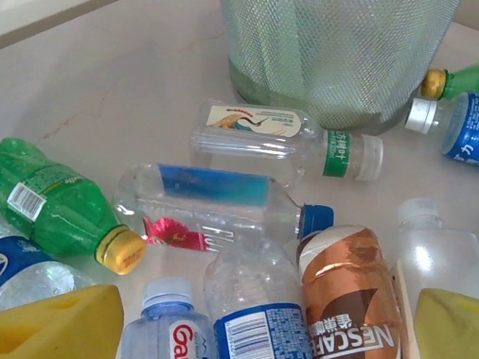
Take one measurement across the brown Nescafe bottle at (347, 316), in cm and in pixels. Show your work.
Real size ≈ 5.5 cm
Opposite edges: (307, 323), (398, 308)
Size in pixels = √((398 − 307)² + (323 − 308)²) = 92 px
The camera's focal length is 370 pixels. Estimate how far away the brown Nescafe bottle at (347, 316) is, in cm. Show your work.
Depth = focal length × real size ÷ size in pixels = 370 × 5.5 ÷ 92 = 22.1 cm
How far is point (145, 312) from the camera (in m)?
0.231
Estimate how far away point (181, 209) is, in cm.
26.4
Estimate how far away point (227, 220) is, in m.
0.261
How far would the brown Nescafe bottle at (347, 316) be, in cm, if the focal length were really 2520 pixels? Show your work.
Depth = focal length × real size ÷ size in pixels = 2520 × 5.5 ÷ 92 = 150.7 cm
